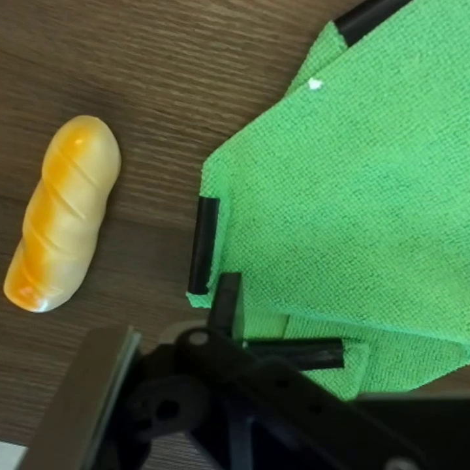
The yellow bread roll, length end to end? about 10.3 cm
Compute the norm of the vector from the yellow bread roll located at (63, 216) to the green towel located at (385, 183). about 14.8 cm
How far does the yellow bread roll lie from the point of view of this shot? about 21.7 cm
